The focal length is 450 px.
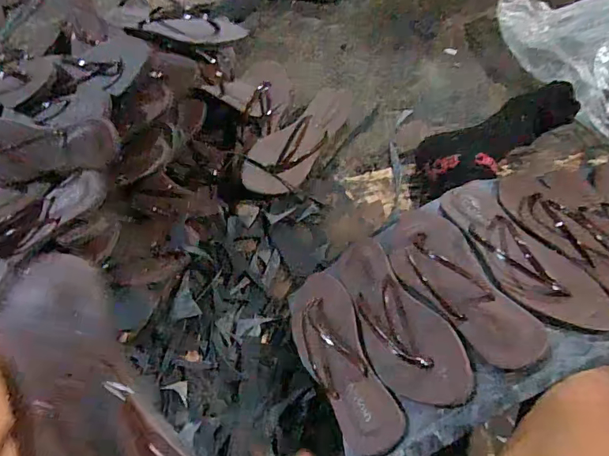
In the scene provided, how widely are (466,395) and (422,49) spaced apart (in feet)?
2.229

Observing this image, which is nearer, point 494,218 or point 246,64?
point 494,218

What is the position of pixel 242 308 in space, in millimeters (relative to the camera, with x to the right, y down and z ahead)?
(-95, 122, 680)

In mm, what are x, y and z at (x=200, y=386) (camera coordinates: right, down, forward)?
(-149, 227, 638)

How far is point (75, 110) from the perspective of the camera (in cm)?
65.9

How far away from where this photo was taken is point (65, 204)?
64.4 centimetres

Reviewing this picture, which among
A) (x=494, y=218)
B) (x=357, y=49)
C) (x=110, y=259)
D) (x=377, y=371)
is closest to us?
(x=377, y=371)

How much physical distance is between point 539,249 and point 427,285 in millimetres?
140

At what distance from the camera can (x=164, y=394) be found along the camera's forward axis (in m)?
0.630

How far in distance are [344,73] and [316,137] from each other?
0.553 ft

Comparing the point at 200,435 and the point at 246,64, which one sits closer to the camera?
the point at 200,435

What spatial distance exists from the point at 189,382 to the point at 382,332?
0.291 m

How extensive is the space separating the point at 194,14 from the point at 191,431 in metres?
0.710

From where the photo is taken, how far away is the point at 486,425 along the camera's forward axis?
45.9 centimetres

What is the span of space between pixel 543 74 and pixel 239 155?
1.776ft

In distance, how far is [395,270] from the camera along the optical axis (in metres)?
0.589

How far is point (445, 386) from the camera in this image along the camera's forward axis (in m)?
0.486

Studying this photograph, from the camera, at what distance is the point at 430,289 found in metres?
0.545

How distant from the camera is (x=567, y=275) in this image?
52.3 cm

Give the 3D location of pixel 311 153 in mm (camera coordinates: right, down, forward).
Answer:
(12, -130, 787)

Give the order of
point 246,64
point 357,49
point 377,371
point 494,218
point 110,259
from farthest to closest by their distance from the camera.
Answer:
point 357,49 → point 246,64 → point 110,259 → point 494,218 → point 377,371

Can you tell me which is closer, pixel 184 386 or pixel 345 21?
pixel 184 386

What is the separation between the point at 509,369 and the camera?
0.468 meters
